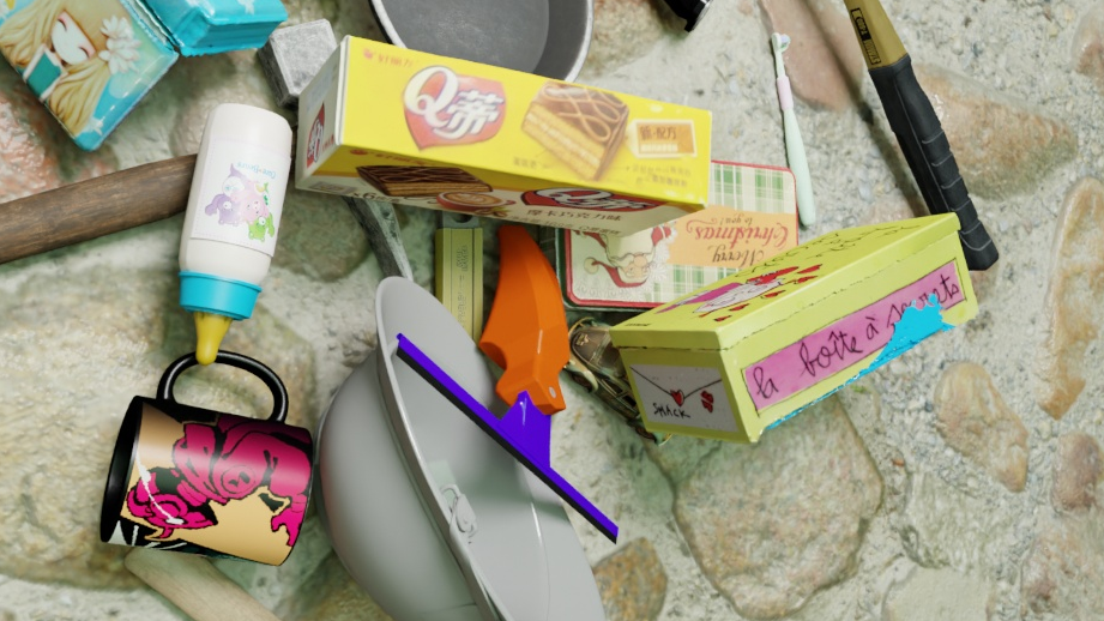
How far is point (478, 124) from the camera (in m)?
0.63
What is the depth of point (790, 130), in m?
0.87
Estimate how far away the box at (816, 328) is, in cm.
73.8
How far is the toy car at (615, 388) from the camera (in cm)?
77.6
